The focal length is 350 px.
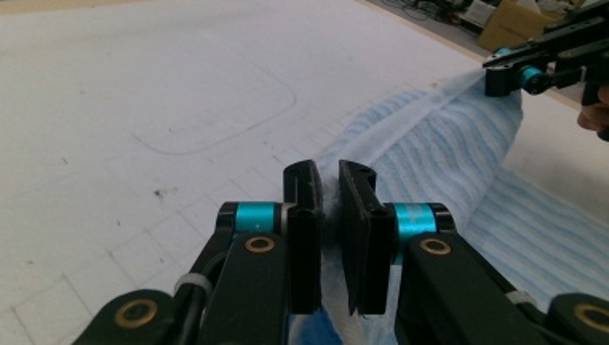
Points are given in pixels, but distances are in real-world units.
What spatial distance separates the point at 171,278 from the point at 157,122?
12.1 centimetres

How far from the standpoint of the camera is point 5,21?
0.281 m

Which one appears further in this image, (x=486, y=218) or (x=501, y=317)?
(x=486, y=218)

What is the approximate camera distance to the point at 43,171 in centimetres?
18.5

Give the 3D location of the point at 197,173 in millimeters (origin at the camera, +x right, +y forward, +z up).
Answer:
(-66, 212, 0)

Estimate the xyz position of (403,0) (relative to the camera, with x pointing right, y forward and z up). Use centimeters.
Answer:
(91.7, 324.1, 159.4)

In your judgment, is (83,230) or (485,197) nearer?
(83,230)

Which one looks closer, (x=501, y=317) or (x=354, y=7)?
(x=501, y=317)

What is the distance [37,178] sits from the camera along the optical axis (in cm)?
18.1

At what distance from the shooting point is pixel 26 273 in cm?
14.5

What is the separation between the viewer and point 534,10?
8.097ft

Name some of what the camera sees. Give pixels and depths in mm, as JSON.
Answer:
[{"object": "towel", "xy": [448, 150], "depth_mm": 211}]

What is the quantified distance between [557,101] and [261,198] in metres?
0.461

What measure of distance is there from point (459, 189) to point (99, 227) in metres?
0.199

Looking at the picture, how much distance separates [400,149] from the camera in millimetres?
208

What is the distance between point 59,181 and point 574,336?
0.715 ft

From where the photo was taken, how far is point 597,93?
26.5 centimetres

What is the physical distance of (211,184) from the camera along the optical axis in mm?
209
